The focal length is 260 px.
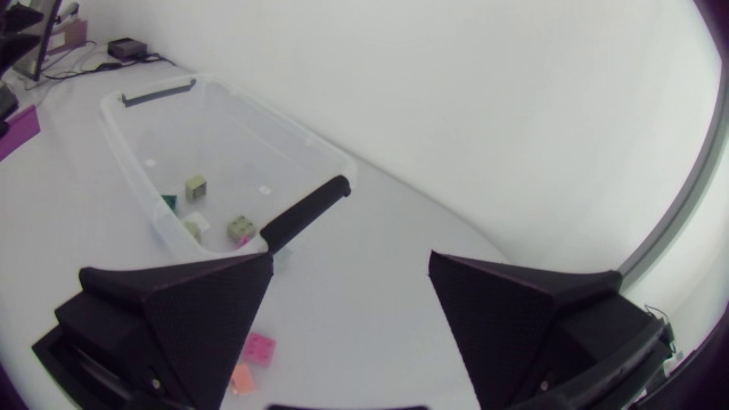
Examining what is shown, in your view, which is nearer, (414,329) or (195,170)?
(414,329)

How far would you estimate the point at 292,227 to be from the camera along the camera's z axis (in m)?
0.171

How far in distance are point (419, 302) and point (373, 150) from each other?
38.5 centimetres

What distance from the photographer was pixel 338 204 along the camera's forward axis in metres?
0.489

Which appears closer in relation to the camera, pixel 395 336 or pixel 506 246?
pixel 395 336

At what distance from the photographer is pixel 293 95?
24.81 inches

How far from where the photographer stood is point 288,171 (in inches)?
11.96

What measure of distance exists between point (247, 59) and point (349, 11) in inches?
12.54

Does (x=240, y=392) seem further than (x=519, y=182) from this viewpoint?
No

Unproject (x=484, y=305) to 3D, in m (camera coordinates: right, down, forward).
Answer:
(0.037, 0.033, 0.062)

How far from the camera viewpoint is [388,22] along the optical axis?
1.537 ft

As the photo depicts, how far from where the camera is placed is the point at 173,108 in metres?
0.289

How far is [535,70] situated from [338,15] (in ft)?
1.486

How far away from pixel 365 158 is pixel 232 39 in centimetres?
52.3

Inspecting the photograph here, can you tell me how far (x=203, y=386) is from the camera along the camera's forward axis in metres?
0.046

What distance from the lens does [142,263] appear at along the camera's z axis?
9.58 inches

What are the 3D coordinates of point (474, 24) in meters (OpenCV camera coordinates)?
(0.248, -0.346, 0.411)
